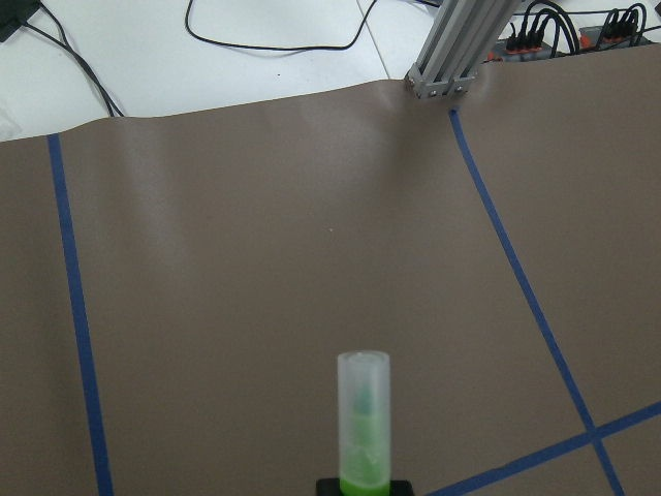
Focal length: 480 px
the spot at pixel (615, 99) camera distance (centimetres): 57.8
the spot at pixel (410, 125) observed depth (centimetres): 51.5
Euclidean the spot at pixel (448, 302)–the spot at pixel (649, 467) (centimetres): 22.9
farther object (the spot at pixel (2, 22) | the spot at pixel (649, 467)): spot at pixel (2, 22)
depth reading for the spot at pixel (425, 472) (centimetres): 39.6
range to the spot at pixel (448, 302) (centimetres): 45.2
